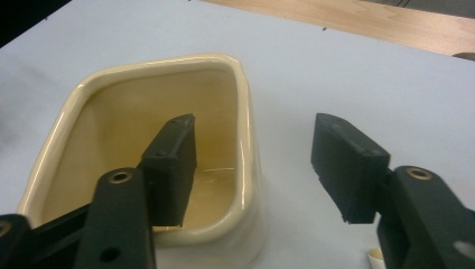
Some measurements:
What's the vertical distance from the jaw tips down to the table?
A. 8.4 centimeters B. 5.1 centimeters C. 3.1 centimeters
A. 8.4 centimeters
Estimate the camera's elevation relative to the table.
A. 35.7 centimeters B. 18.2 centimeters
B. 18.2 centimeters
